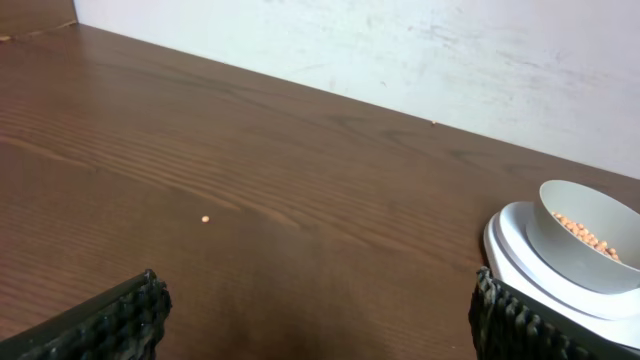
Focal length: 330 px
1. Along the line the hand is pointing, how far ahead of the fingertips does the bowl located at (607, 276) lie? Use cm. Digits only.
13.1
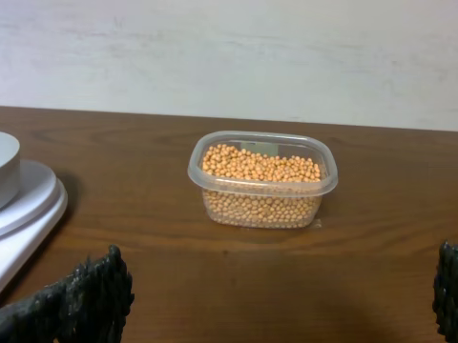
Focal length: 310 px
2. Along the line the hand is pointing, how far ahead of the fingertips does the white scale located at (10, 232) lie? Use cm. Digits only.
15.4
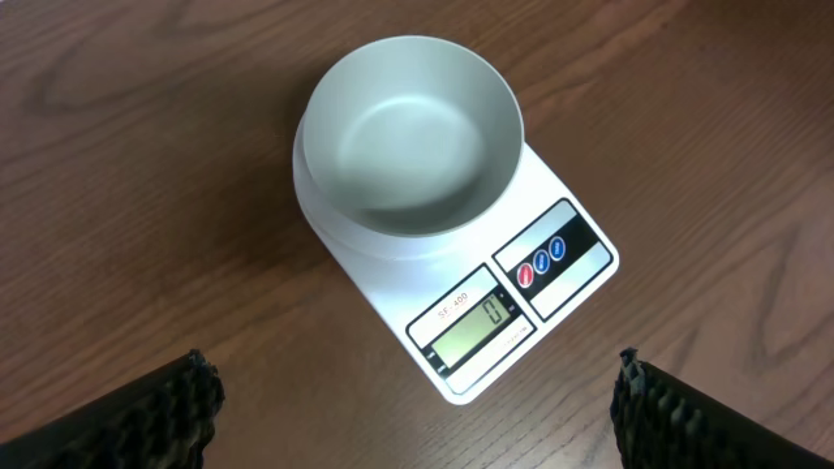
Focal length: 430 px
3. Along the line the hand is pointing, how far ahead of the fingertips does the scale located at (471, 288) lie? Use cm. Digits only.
15.9
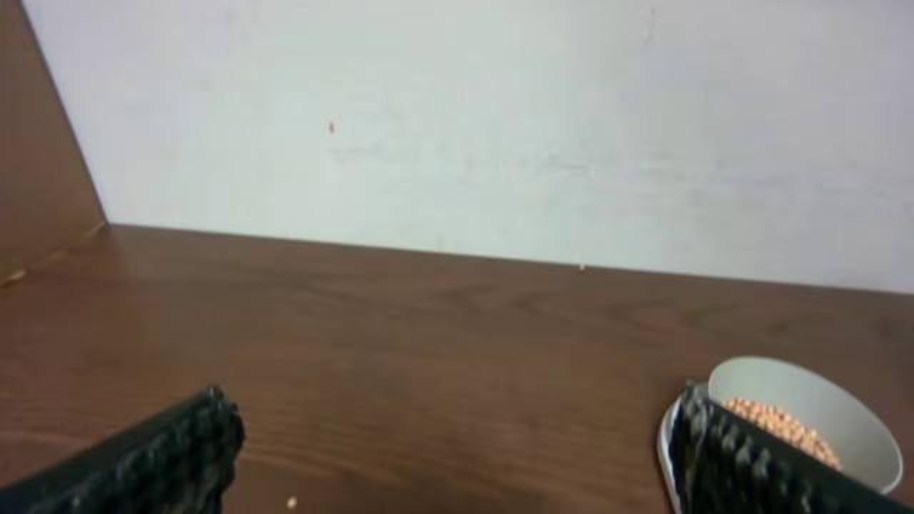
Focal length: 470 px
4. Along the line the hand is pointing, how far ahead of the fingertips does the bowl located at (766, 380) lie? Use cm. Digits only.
22.5
